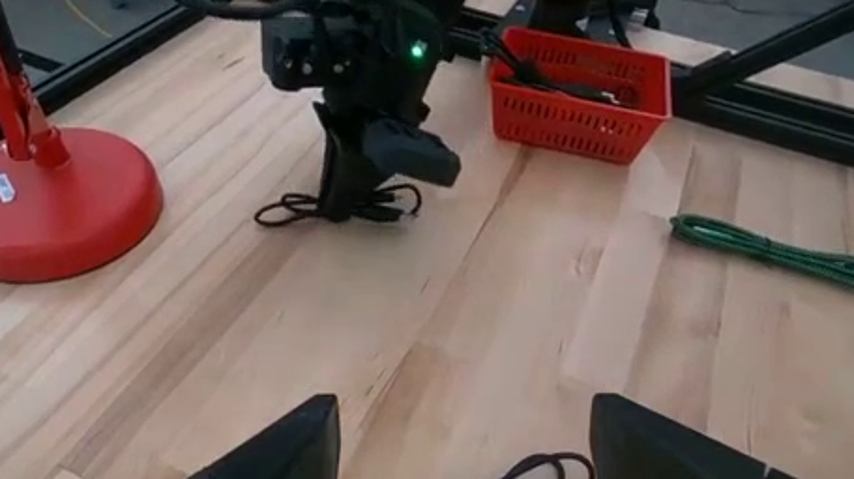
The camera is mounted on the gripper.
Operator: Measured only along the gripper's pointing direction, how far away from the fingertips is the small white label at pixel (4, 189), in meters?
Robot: 0.331 m.
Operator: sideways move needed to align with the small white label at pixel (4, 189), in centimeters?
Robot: Left by 30.0 cm.
